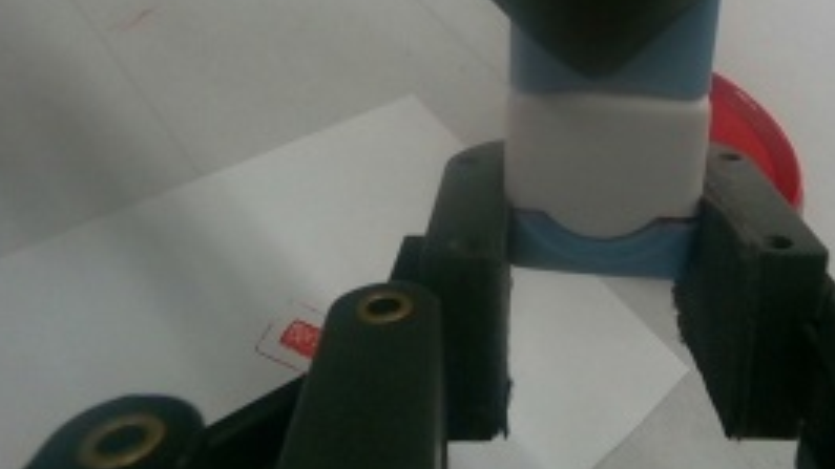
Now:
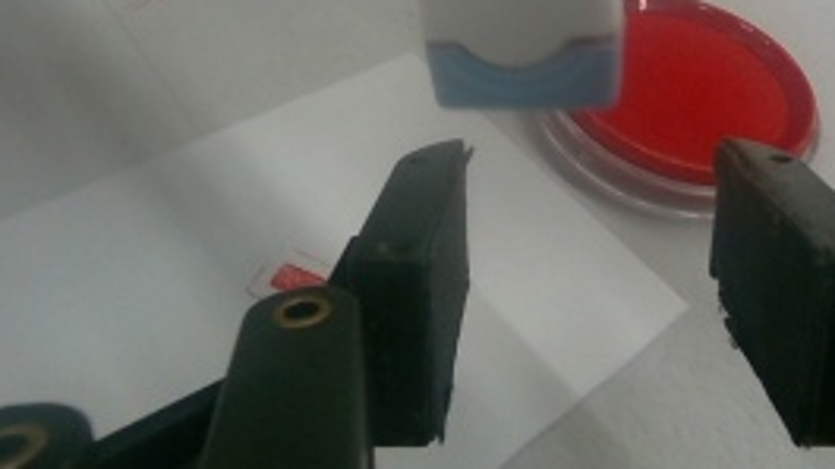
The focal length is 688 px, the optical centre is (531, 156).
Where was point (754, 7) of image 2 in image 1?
[733, 66]
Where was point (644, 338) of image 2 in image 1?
[649, 402]
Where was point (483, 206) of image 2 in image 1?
hidden
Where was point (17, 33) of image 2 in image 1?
out of view
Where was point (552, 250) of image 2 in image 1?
[559, 309]
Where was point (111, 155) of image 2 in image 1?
[102, 194]
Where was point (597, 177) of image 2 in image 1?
hidden
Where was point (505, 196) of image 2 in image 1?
hidden
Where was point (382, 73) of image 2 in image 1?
[383, 116]
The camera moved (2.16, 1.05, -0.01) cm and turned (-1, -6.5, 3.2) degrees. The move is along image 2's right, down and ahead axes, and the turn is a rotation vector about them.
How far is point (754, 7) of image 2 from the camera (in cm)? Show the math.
Same point in image 1: (733, 66)
Lens distortion: small
Without the rotation = (733, 66) rotated by (1, 6.5, -3.2) degrees = (816, 36)
Disparity in x = 816 - 754 = 62 px
Pixels from centre = 816 - 531 = 285 px
Depth = (focal length * move right - pixels from centre * move ahead) / disparity = (688 * 2.16 - 285 * (-0.01)) / 62 = (1486.08 - (-2.85)) / 62 = 1488.93 / 62 = 24.0 cm
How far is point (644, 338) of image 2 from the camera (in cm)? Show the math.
Same point in image 1: (649, 402)
Lens distortion: small
Without the rotation = (649, 402) rotated by (1, 6.5, -3.2) degrees = (744, 386)
Disparity in x = 744 - 644 = 100 px
Pixels from centre = 744 - 531 = 213 px
Depth = (focal length * move right - pixels from centre * move ahead) / disparity = (688 * 2.16 - 213 * (-0.01)) / 100 = (1486.08 - (-2.13)) / 100 = 1488.21 / 100 = 14.9 cm
